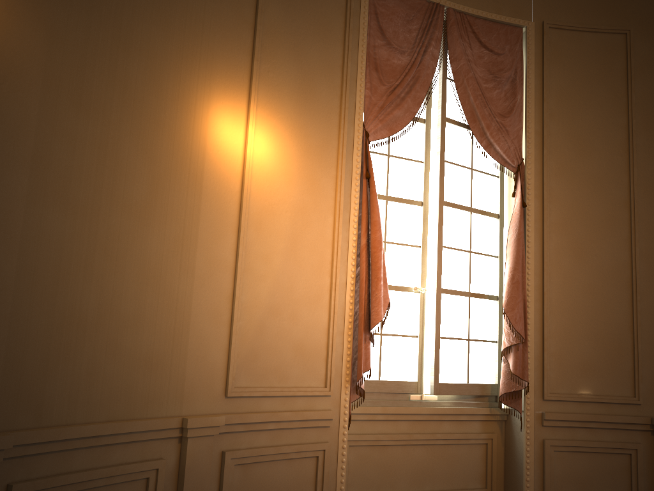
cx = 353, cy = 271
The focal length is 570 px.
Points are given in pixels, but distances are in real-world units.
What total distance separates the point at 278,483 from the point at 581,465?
2138 mm

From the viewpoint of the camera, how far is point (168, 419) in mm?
2544

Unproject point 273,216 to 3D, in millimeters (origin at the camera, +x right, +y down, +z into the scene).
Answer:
(-442, -307, 3149)

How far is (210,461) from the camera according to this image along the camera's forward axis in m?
2.70

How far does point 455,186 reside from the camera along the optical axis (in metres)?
4.08

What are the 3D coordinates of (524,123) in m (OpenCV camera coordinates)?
(1.28, -1.11, 4.24)

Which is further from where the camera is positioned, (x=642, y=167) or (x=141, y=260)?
(x=642, y=167)

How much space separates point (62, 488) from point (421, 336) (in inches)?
93.7

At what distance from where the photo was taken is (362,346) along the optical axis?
336 centimetres

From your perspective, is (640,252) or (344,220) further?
(640,252)

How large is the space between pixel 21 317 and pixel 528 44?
384 centimetres

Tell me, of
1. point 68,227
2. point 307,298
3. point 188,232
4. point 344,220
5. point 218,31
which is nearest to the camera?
point 68,227

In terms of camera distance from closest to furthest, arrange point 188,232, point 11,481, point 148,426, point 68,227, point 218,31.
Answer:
point 11,481
point 68,227
point 148,426
point 188,232
point 218,31

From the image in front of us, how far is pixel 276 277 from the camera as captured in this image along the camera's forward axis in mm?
3134

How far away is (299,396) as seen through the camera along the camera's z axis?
317 centimetres

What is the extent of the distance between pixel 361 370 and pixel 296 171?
1224mm

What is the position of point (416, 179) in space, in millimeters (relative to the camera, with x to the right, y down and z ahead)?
(450, -655, 4052)

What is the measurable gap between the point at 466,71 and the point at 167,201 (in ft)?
8.08

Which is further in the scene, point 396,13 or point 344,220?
point 396,13

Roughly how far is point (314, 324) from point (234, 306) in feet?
1.82

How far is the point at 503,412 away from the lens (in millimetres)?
4057

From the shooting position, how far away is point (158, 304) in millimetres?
2577

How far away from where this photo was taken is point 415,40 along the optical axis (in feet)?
12.9
